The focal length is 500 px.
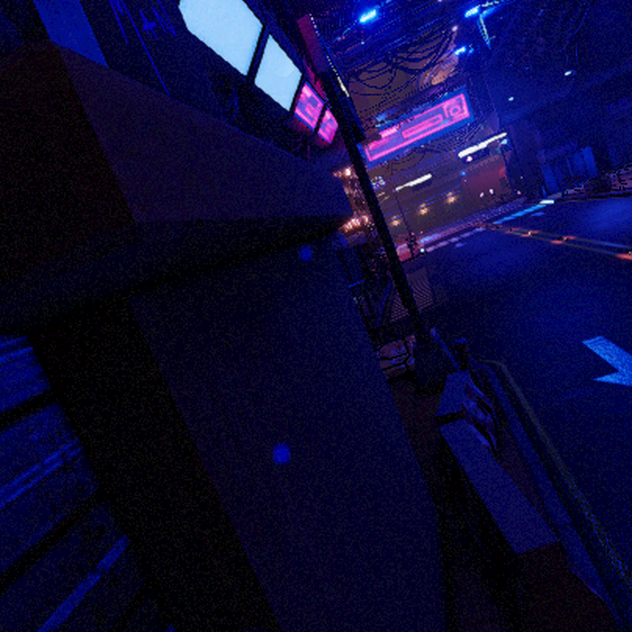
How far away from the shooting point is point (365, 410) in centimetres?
393

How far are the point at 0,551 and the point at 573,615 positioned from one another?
12.2 feet

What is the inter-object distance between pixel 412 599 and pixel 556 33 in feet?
132

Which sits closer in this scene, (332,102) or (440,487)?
(440,487)

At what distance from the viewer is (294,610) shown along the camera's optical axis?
175cm

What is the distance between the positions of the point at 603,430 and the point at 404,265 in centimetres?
3307

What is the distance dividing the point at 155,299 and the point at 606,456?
20.0 ft

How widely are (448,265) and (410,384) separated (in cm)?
1932

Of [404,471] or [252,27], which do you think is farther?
[252,27]

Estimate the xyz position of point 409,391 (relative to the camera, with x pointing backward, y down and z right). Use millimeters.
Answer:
(-10126, 1552, 1860)

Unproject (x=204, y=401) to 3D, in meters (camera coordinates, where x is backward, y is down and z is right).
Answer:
(-1.68, 0.29, -0.38)

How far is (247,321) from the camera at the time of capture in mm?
2302

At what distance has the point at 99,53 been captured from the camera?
219 cm

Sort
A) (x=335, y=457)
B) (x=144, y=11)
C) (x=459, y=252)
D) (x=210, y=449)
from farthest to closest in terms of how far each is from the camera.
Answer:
1. (x=459, y=252)
2. (x=144, y=11)
3. (x=335, y=457)
4. (x=210, y=449)

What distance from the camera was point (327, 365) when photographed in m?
3.35

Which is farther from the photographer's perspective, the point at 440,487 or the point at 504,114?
the point at 504,114

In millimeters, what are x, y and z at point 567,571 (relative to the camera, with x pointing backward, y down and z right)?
(-3406, 1750, 1705)

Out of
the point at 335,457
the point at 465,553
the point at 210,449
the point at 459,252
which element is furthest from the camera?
the point at 459,252

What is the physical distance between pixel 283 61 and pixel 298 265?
1503cm

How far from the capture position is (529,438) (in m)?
6.98

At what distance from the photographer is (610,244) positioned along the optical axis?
17107 millimetres

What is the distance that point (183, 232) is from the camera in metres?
1.38

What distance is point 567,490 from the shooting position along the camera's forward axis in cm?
560
